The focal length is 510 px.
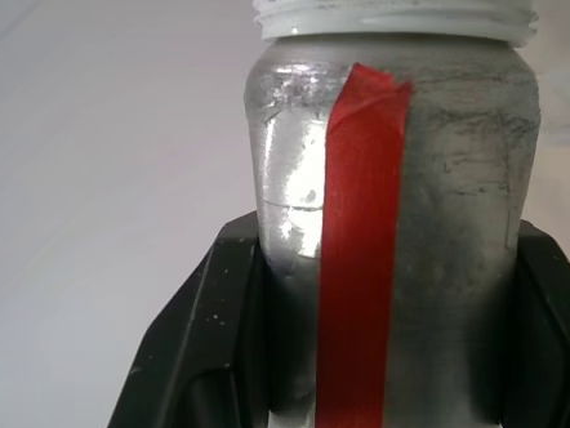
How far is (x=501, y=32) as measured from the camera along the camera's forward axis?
0.209 feet

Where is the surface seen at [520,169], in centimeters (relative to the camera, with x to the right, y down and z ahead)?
(3.2, -0.6, 6.6)

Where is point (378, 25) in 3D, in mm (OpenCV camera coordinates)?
(12, -24, 62)

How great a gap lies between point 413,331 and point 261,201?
0.028 m

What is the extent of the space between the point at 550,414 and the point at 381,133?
42mm

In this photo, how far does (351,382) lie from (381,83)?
0.040 meters

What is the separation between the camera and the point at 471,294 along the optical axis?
0.219 ft

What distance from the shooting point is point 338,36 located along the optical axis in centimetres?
6.4

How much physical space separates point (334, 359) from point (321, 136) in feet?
0.099

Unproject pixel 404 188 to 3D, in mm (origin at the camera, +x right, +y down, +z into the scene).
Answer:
(15, -3, 62)

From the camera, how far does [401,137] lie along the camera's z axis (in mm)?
61

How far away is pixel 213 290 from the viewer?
0.227 ft

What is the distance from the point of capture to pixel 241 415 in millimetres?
64

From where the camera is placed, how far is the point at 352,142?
0.202 feet

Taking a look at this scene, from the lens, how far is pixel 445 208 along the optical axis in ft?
0.206

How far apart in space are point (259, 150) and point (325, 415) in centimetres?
3.9

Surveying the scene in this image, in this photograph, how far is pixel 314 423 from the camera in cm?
7.4

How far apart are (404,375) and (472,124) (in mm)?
35
